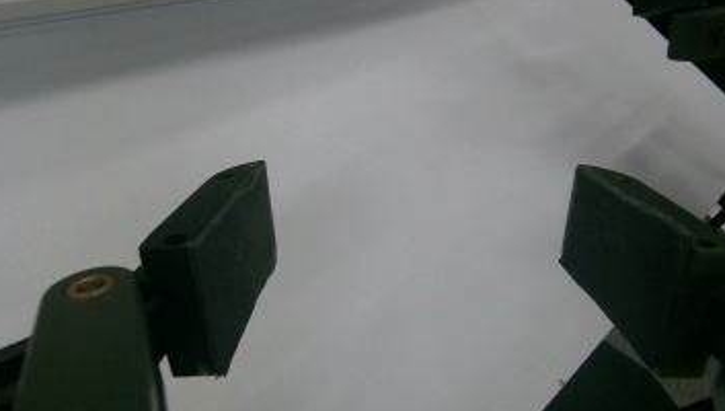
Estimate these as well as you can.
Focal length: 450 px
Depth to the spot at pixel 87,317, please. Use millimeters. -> Around 66 millimeters.
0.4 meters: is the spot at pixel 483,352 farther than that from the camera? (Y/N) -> N.
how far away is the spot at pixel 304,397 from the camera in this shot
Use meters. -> It's roughly 0.184 meters from the lens.
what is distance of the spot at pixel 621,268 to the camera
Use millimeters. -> Somewhere near 85 millimeters.
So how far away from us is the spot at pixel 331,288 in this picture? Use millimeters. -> The spot at pixel 331,288 sits about 211 millimeters away.
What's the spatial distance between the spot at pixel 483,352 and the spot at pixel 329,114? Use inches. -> They're about 6.2 inches apart.
